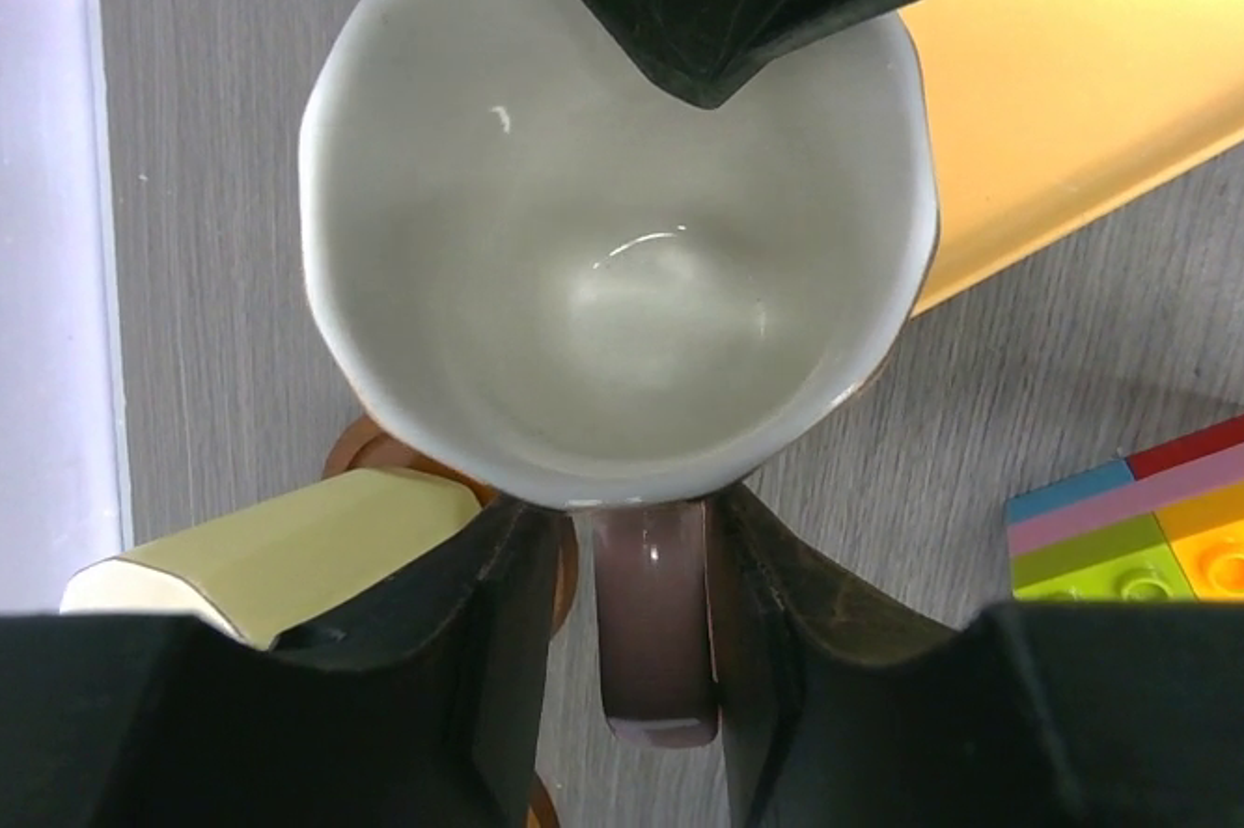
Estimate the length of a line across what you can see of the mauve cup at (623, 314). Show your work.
Real span ≈ 7.1 cm
Edge pixels: (301, 165), (831, 410)
Apparent span = sqrt((831 - 301)^2 + (410 - 165)^2) = 584 px
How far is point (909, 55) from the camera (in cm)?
9.4
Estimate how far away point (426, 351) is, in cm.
10.9
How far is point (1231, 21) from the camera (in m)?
0.181
